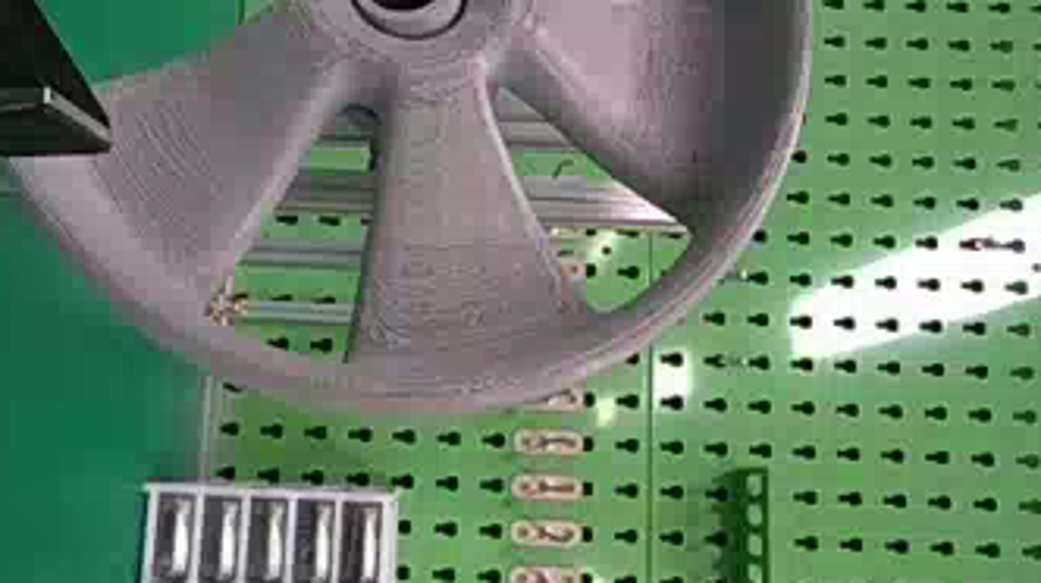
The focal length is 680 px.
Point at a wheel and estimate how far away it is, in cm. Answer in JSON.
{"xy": [666, 79], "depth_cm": 24.8}
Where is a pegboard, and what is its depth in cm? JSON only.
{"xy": [870, 377], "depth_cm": 76.3}
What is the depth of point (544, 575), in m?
0.74
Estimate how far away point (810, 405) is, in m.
0.77
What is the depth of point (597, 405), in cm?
76.4
